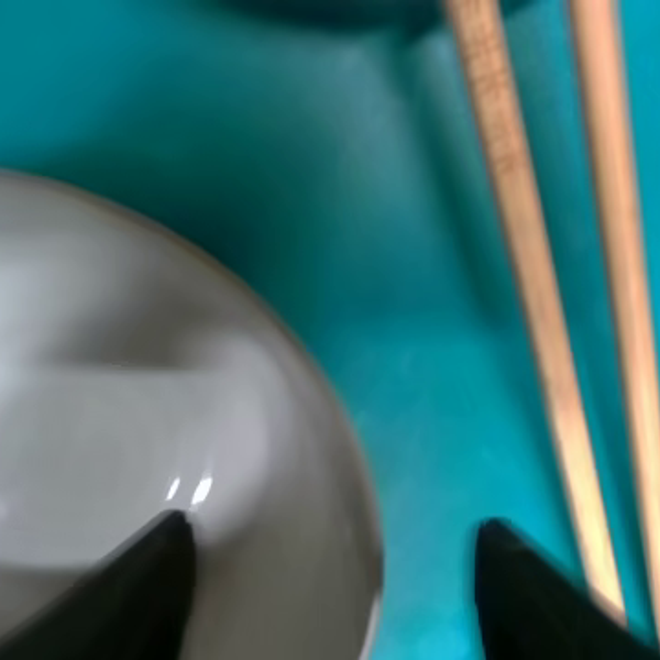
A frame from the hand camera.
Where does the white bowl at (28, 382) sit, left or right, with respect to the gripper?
My answer: left.
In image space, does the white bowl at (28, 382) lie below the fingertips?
No.
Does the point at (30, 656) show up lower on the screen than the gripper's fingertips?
Yes.
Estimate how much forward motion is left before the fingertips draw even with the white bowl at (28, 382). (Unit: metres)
Approximately 0.038 m.
